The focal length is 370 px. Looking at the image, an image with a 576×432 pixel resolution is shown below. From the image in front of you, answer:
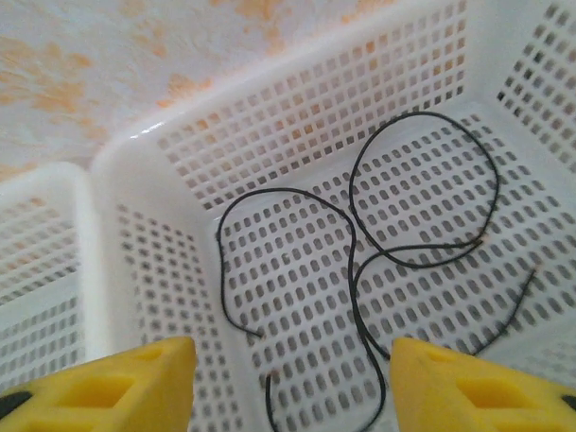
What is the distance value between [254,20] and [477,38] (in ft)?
0.57

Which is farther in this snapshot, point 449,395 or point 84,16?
point 84,16

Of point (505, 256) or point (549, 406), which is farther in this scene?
point (505, 256)

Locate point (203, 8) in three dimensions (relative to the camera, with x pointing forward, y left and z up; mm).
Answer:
(224, 51, 127)

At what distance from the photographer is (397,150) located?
0.32m

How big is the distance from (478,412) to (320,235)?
0.24 m

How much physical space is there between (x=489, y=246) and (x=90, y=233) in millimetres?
268

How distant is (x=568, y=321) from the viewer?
233 mm

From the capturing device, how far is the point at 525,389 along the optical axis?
65 mm

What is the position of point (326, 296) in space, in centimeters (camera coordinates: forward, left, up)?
(27.5, -2.9, -6.0)

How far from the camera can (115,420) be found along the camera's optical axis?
0.187 feet

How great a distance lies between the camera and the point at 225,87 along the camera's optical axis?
0.26 metres

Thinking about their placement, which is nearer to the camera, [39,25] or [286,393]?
[39,25]

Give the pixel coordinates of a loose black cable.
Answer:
[380, 250]

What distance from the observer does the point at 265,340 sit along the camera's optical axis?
27.1 centimetres

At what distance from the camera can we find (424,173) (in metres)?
0.30

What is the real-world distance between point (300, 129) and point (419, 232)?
0.12 metres

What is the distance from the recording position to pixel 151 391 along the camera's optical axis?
67 mm
